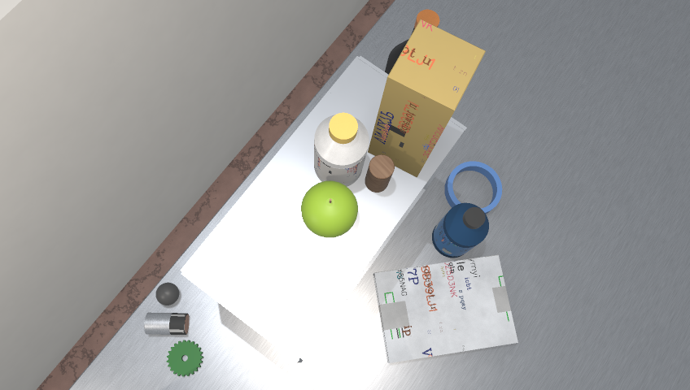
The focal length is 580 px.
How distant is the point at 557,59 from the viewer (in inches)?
42.70

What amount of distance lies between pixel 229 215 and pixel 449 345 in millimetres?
427

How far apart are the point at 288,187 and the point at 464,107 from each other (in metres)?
0.468

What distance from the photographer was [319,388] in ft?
2.949

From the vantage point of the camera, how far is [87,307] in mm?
1438

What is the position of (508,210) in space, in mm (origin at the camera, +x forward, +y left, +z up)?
(996, -282, -27)

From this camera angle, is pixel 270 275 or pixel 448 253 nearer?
pixel 270 275

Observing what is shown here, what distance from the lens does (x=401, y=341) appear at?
90.5 cm

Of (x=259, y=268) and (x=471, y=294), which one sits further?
(x=471, y=294)

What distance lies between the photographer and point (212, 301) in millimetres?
927

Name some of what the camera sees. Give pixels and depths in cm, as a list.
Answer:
- cylinder (379, 173): 65.6 cm
- box (422, 95): 53.1 cm
- battery (167, 323): 88.2 cm
- bottle (460, 230): 85.7 cm

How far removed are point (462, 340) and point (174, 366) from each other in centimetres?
44.8

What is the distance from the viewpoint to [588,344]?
3.084 ft

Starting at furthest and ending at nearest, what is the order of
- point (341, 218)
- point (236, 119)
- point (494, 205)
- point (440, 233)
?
point (236, 119), point (494, 205), point (440, 233), point (341, 218)

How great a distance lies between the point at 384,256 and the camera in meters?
0.962

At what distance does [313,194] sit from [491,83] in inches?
21.80

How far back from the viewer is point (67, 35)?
0.792 m

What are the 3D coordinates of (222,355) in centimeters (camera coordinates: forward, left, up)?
(90.5, 19.1, -25.1)
